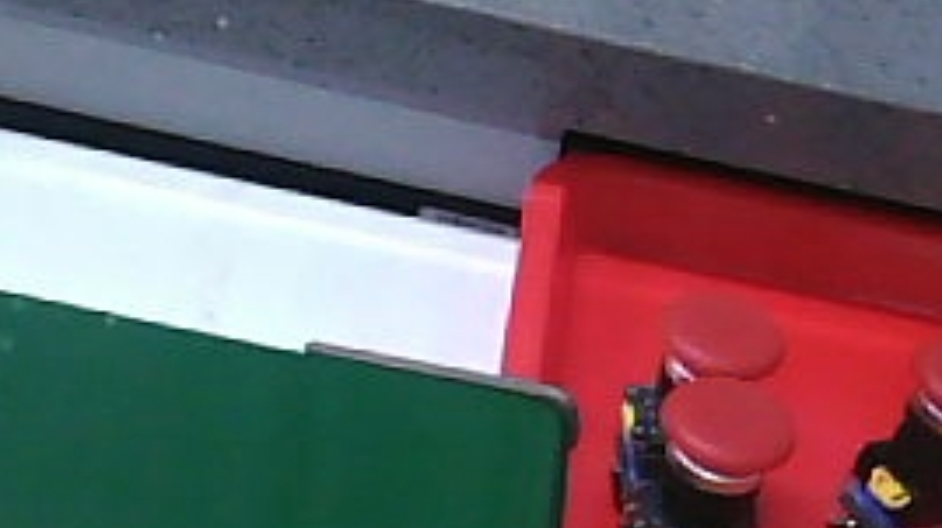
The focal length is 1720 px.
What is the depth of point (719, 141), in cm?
61.6
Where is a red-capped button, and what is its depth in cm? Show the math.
Position in the image: (719, 330)
Edges: (666, 333), (781, 340)
Size in pixels = √((781 - 666)² + (340 - 333)²) = 115 px
Real size ≈ 3.5 cm
Distance = focal length · real size / size in pixels = 1720 · 3.5 / 115 = 52.3 cm
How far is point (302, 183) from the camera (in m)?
0.665
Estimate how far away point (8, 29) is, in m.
0.631
